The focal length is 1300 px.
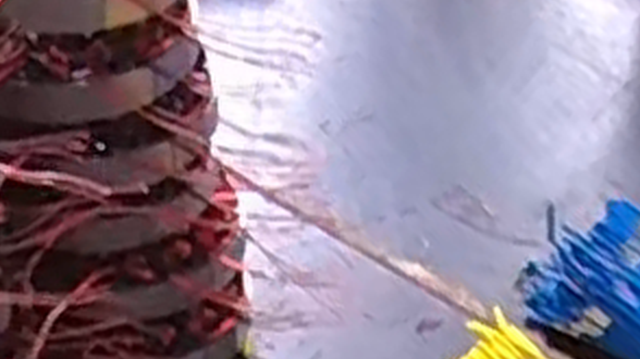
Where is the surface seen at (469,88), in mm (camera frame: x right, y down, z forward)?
(84, -52, 734)

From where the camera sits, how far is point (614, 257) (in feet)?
1.787

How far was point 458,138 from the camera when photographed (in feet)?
2.225

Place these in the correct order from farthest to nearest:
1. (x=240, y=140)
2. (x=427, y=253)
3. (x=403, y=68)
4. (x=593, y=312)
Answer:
(x=403, y=68), (x=240, y=140), (x=427, y=253), (x=593, y=312)

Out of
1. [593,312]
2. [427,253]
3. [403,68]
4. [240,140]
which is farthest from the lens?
[403,68]

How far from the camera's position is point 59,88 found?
1.390 feet

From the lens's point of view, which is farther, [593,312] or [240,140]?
[240,140]

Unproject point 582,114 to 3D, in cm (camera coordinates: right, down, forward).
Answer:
(14.5, -3.6, 71.7)

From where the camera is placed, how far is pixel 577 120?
71.1 cm

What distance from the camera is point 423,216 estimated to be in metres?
0.626

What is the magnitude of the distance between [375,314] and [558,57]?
10.95 inches

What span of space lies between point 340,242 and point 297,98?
0.422ft

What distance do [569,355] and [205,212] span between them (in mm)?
168

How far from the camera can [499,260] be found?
589mm

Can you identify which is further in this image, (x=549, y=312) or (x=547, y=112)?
(x=547, y=112)

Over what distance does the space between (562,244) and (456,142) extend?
133mm

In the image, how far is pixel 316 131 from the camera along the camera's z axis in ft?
2.225

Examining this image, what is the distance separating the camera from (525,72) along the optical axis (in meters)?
0.751

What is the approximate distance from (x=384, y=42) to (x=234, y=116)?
0.131 meters

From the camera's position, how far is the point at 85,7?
0.406 m

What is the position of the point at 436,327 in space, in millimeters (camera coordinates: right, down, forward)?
(49, 63, 556)

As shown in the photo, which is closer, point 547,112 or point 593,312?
point 593,312

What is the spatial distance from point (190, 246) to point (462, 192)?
0.191 metres
